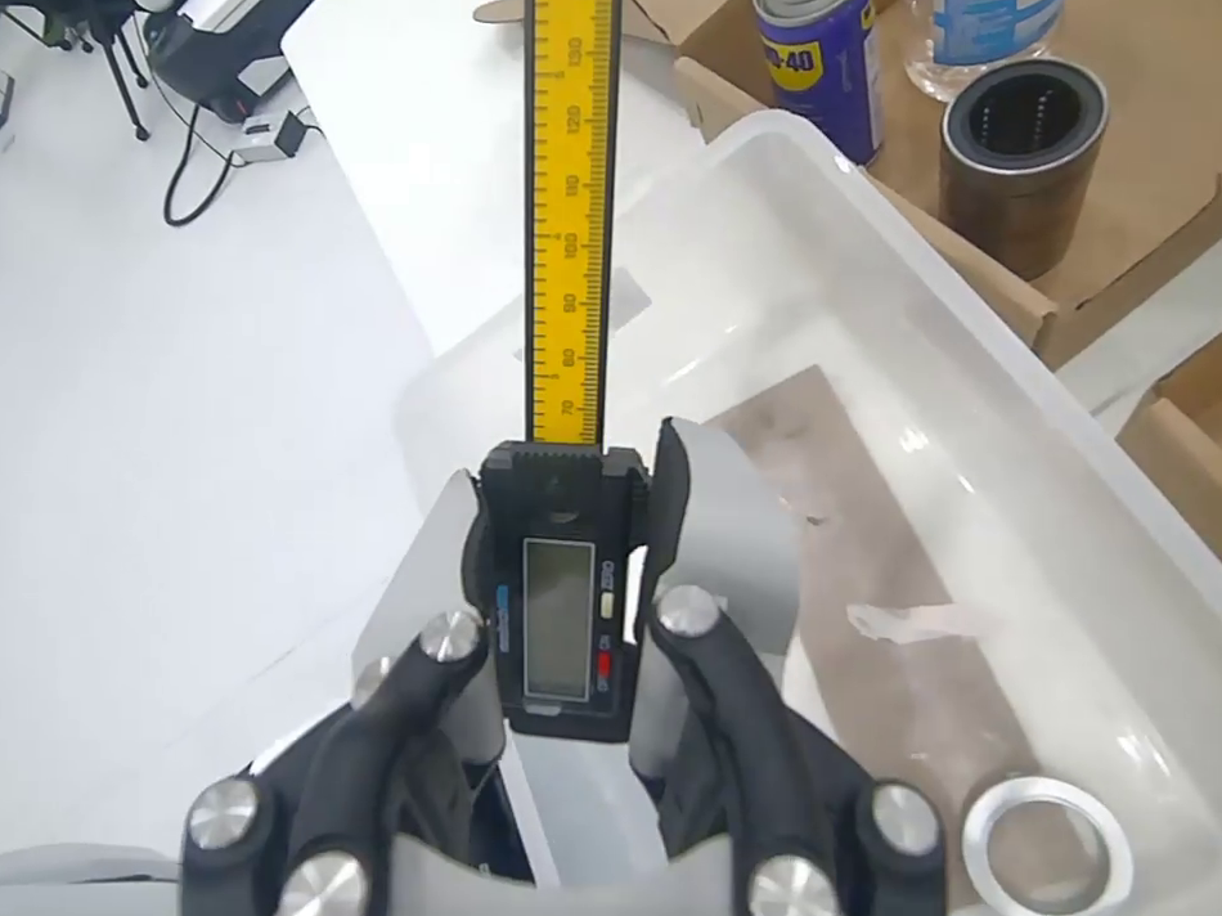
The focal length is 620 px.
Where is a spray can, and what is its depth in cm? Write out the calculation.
Position in the image: (816, 19)
Edge pixels: (765, 45), (875, 33)
Size in pixels = sqrt((875 - 765)**2 + (45 - 33)**2) = 111 px
Real size ~ 4.3 cm
Distance from the camera = focal length * real size / size in pixels = 620 * 4.3 / 111 = 24.0 cm
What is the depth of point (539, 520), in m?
0.119
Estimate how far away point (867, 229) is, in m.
0.199
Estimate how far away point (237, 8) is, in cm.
181.9
